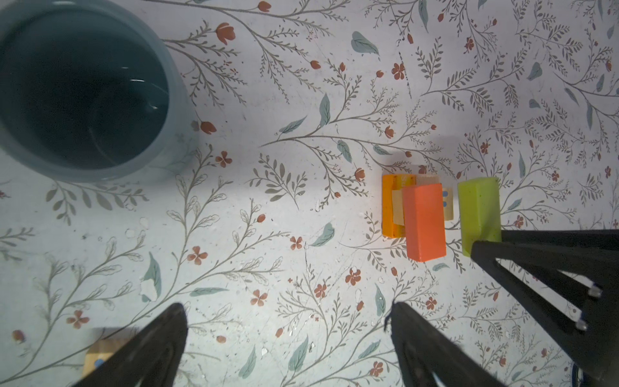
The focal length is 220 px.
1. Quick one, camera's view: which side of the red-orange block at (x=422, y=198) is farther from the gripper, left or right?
right
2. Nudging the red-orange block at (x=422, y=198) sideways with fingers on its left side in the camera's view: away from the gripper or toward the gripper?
away from the gripper
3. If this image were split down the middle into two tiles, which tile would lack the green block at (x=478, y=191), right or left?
left
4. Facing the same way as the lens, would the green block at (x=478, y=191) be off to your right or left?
right
